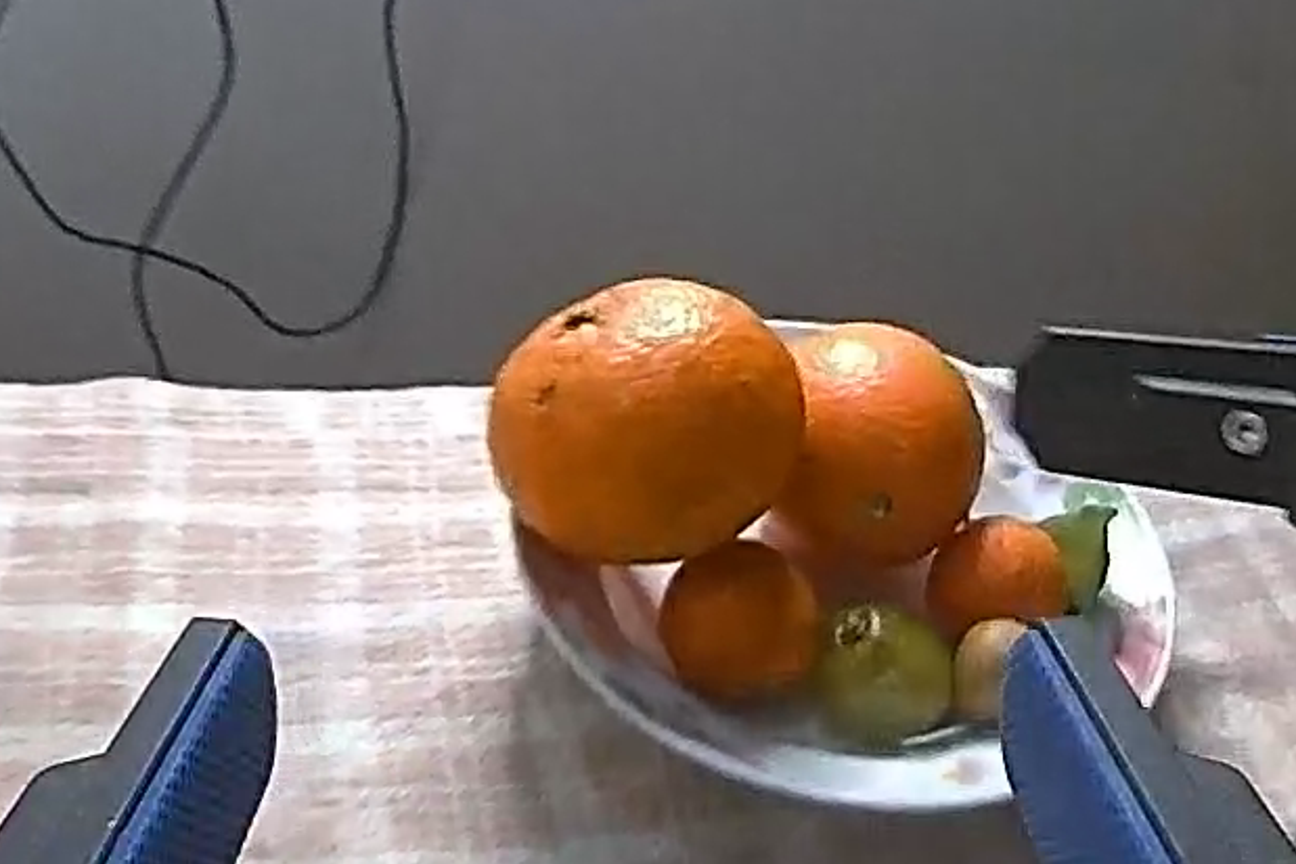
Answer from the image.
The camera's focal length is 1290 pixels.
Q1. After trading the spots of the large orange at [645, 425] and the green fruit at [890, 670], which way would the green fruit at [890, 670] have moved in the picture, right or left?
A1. left

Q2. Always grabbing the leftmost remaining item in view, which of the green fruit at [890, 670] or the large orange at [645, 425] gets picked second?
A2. the green fruit

